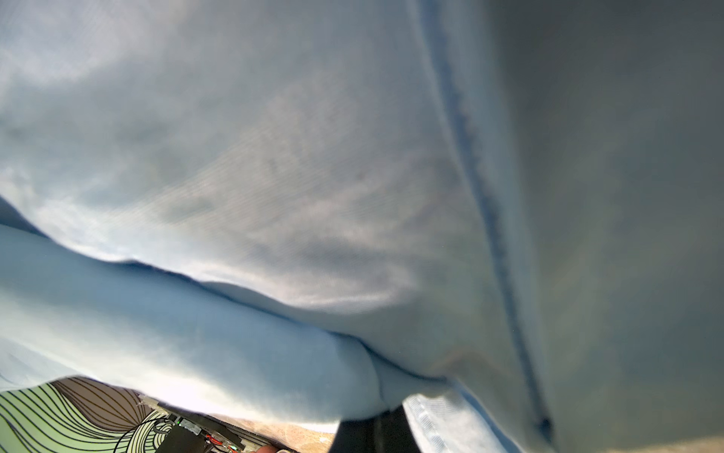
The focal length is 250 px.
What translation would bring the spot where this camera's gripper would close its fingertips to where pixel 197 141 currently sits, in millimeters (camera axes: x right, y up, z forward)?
(-38, 67, -38)

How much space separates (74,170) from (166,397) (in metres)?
0.076

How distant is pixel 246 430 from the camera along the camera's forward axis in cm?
33.6

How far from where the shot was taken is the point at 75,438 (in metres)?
0.526

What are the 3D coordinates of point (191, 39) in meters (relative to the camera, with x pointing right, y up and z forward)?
(-0.035, 0.033, 0.049)

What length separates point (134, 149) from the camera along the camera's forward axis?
0.197 feet

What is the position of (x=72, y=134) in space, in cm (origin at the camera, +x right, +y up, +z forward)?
(-7.1, 2.0, 6.1)

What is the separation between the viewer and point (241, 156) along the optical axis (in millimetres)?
55

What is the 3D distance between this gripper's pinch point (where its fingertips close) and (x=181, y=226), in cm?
7.5

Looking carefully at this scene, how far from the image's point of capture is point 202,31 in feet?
0.157

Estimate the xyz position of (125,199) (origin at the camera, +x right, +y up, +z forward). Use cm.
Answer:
(-6.4, 0.6, 6.6)

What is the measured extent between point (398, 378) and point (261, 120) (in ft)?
0.283

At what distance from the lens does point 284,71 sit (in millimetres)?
49

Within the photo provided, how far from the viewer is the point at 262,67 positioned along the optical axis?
0.049 meters

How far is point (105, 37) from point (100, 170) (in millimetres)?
29

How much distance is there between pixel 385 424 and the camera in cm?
6.3

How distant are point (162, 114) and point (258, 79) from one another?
0.082 feet

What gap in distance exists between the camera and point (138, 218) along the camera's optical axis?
68 mm

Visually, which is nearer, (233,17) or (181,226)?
(233,17)

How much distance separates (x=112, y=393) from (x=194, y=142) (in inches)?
33.27

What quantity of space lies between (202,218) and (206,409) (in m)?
0.072

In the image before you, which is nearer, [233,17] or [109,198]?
[233,17]
